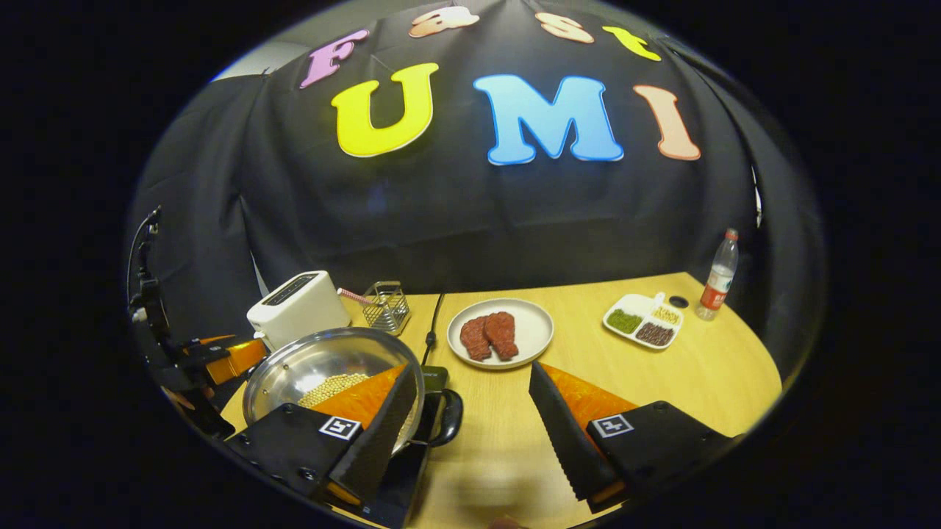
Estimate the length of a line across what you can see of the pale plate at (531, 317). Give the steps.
Actual span ≈ 20.5 cm
Opposite edges: (447, 333), (553, 333)
Span in pixels = 553 − 447 = 106 px
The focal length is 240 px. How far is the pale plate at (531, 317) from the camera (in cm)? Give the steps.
Depth = focal length × actual span / span in pixels = 240 × 20.5 / 106 = 46.4 cm
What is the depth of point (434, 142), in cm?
50.9
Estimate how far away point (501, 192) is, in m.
0.55
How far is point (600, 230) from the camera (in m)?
0.56
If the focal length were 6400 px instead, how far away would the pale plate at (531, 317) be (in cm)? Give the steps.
Depth = focal length × actual span / span in pixels = 6400 × 20.5 / 106 = 1237.7 cm
